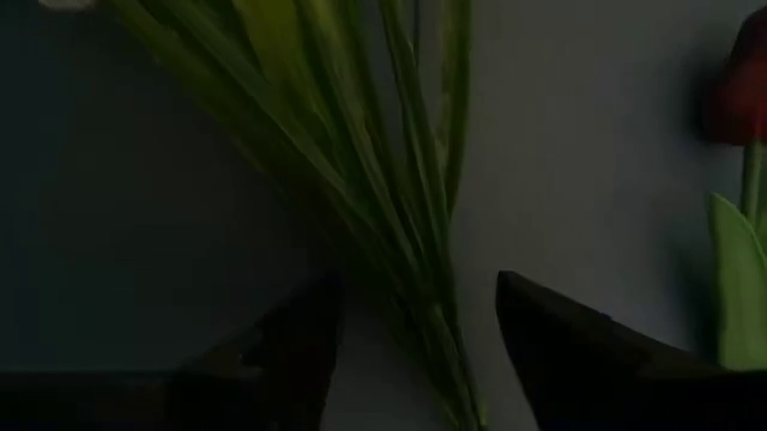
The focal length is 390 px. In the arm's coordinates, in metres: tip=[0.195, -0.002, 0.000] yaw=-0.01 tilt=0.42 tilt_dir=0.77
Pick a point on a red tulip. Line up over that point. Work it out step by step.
Red tulip: pixel (736, 103)
Where the gripper would land: (421, 286)
Offset right in the image ~ 0.102 m
Offset up in the image ~ 0.055 m
Image right, in the arm's axes = (cos(yaw), sin(yaw)) = (cos(-0.01), sin(-0.01)) = (1.000, -0.010)
Image up, in the arm's axes = (-sin(yaw), cos(yaw)) = (0.010, 1.000)
Move = offset right * image right + offset up * image up = 0.102 * (1.000, -0.010) + 0.055 * (0.010, 1.000) = (0.103, 0.054) m
Goal = tip + move = (0.195, -0.002) + (0.103, 0.054) = (0.298, 0.052) m
Length of the move = sqrt(0.103**2 + 0.054**2) = 0.116 m
Lined up to begin with (within 0.02 m)? 0.116 >= 0.02, so no
